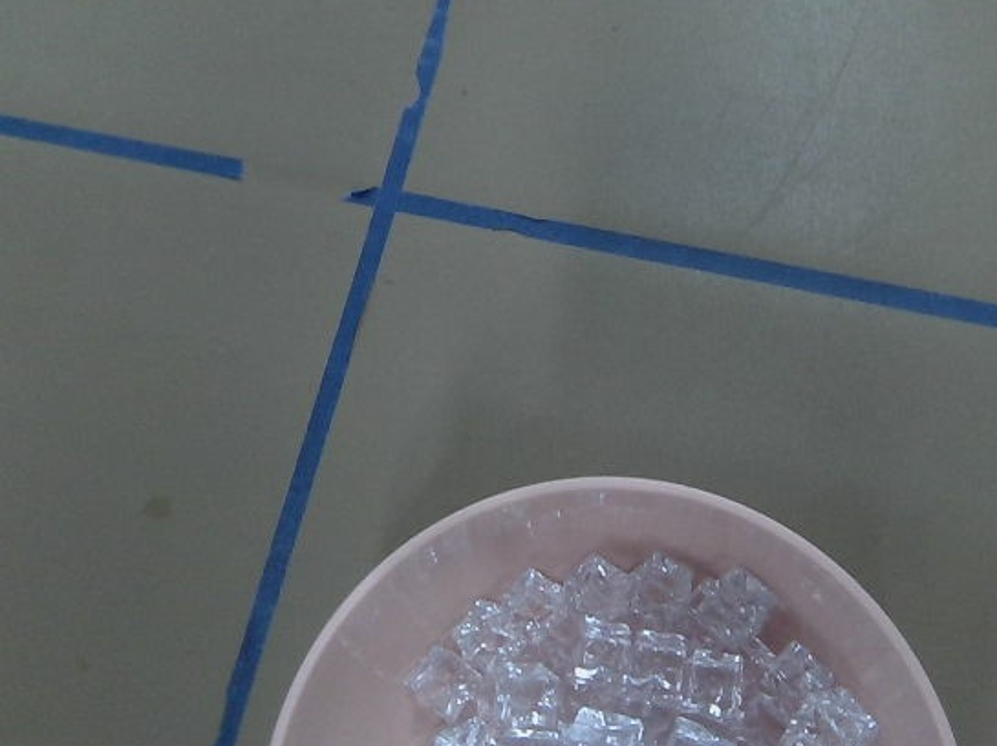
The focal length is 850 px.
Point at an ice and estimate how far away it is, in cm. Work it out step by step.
Position in the image: (445, 684)
Edge pixels: (420, 664), (469, 703)
Apparent size = sqrt((469 - 420)^2 + (703 - 664)^2) = 63 px
Actual size ≈ 2.2 cm
Distance = focal length * actual size / apparent size = 850 * 2.2 / 63 = 29.7 cm
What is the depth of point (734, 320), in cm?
36.0
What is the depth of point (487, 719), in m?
0.30
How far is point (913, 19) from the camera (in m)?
0.38
